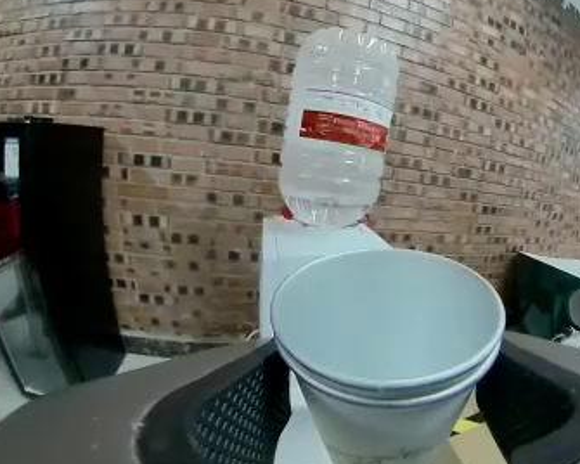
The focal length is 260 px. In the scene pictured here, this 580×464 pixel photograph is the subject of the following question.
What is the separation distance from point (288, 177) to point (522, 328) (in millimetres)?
1652

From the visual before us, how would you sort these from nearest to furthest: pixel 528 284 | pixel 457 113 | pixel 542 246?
pixel 457 113, pixel 528 284, pixel 542 246

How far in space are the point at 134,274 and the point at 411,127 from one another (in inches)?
53.20

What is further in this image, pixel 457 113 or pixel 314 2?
pixel 457 113

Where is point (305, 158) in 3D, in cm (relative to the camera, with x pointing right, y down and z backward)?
(2.7, -14.3, -50.4)

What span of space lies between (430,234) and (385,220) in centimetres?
26.1

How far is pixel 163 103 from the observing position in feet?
3.04

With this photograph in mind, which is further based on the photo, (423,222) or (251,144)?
(423,222)

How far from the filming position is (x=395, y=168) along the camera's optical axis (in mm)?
1026

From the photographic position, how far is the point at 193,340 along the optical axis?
4.091 feet

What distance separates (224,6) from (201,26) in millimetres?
115

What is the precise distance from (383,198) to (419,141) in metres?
0.30

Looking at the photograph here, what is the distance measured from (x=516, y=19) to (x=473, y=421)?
6.217 feet

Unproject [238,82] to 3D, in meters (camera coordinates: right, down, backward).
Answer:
(-0.218, -0.544, -0.908)

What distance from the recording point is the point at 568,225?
46.81 inches

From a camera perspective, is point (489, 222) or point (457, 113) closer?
point (457, 113)

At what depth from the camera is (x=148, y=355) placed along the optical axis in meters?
1.24

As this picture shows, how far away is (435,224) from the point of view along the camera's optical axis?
1120 mm

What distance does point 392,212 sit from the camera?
3.576 feet

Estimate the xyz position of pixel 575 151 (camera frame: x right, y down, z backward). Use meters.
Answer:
(1.851, -0.501, -1.006)

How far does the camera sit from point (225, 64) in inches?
34.88

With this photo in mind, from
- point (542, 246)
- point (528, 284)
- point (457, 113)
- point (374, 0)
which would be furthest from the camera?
point (542, 246)

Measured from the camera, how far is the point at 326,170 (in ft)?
1.63
